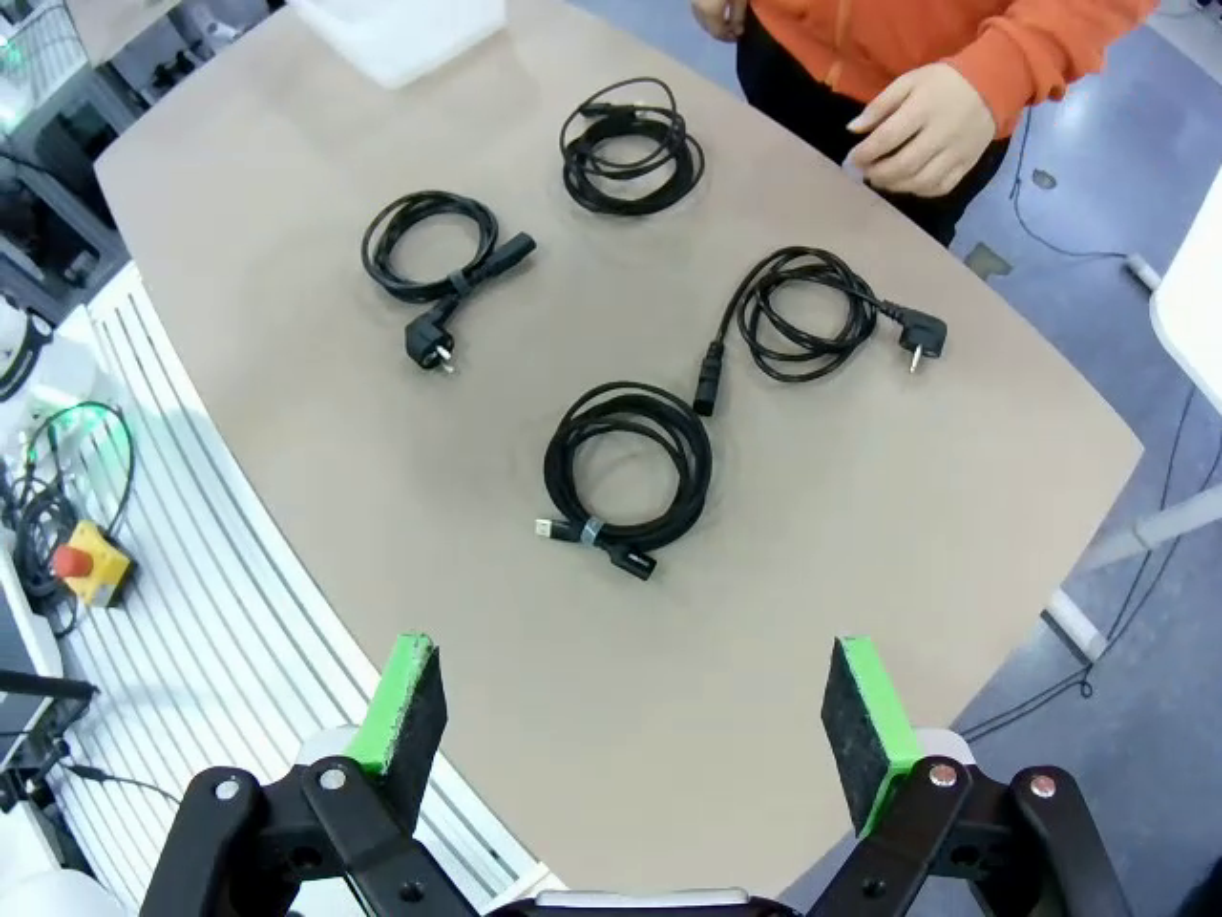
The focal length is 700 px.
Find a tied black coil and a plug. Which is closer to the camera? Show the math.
Tied black coil: pixel (613, 119), depth ≈ 62.9 cm
Plug: pixel (426, 339), depth ≈ 54.5 cm
Comparison: 54.5 < 62.9
Closer: plug
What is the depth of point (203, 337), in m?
0.615
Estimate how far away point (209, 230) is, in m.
0.660
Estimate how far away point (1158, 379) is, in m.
1.387
